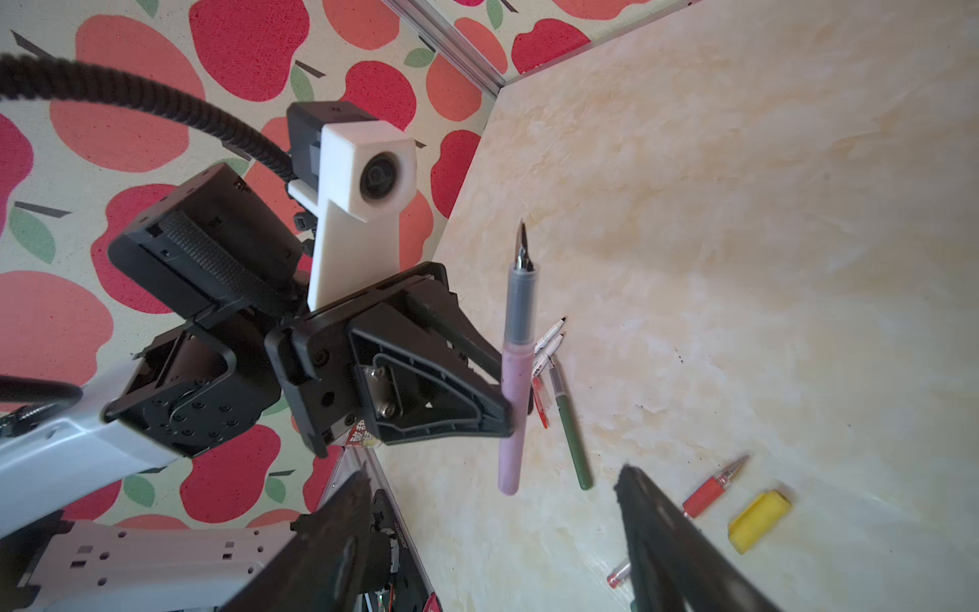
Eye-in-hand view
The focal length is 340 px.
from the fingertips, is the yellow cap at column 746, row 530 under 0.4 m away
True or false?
true

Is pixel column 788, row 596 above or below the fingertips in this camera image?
below

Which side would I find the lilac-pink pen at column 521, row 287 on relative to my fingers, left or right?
right

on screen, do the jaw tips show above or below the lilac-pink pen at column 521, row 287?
below

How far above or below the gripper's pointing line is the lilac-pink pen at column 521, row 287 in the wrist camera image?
up: 0.040 m

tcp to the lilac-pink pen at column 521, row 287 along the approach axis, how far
roughly 0.035 m

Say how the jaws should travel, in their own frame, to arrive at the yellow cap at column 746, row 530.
right: 0.157 m, down: 0.131 m and forward: 0.063 m

